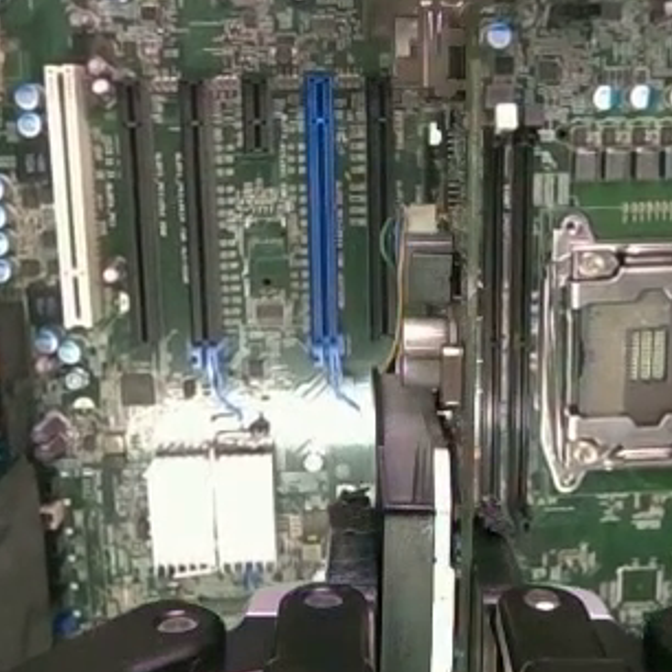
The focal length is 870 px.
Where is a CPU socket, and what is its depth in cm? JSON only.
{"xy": [644, 339], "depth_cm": 30.8}
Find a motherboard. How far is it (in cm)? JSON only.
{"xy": [653, 143], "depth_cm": 29.8}
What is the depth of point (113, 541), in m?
0.313
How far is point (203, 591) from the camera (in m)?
0.318
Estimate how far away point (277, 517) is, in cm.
31.5
